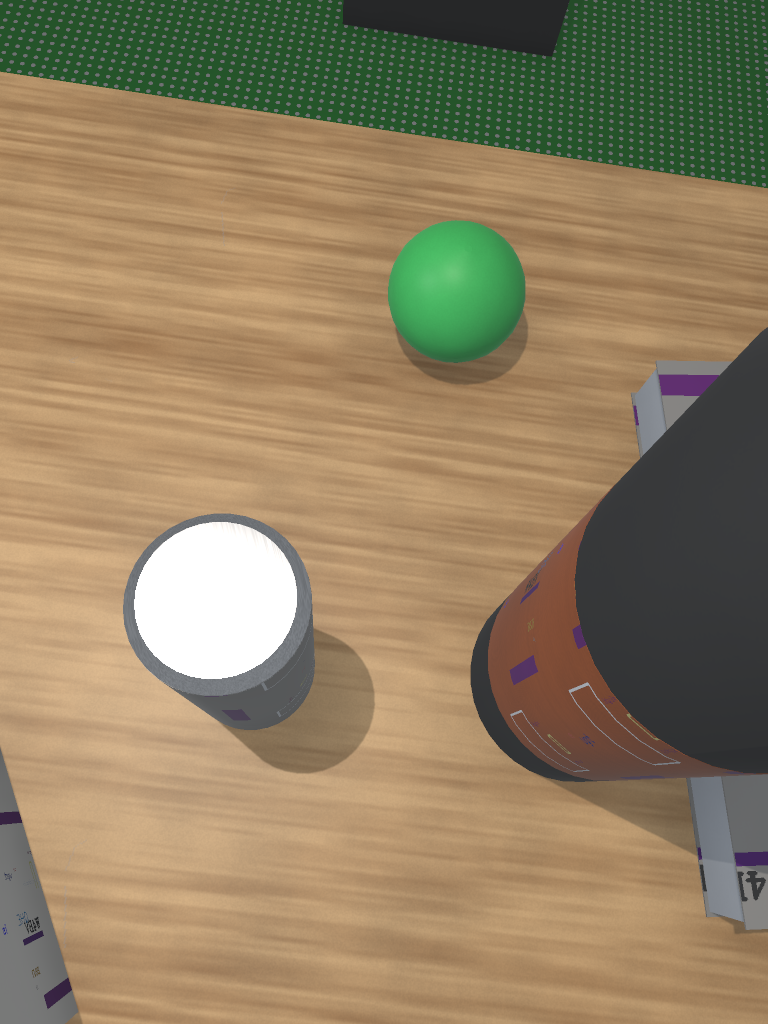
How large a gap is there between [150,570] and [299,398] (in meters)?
0.187

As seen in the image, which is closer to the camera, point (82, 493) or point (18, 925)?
point (18, 925)

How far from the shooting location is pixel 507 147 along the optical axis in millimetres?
1502

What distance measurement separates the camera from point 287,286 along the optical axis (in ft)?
1.360

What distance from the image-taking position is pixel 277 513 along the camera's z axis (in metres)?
0.372

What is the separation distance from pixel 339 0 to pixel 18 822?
1728mm

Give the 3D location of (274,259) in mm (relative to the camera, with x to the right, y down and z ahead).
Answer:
(-58, -134, 419)

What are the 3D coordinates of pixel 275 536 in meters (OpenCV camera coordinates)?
(-0.032, 0.007, 0.231)

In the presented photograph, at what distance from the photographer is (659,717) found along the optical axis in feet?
0.609

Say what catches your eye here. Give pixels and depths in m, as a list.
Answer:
- can (225, 618): 0.220 m

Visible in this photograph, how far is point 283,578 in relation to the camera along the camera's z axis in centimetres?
22.5

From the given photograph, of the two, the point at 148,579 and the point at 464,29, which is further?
the point at 464,29

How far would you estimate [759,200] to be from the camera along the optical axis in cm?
45.8

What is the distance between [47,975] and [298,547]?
0.624 ft

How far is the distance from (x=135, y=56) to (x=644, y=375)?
148.6 centimetres

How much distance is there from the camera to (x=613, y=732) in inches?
8.57

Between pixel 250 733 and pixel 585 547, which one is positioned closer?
pixel 585 547

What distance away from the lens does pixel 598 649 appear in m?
0.197
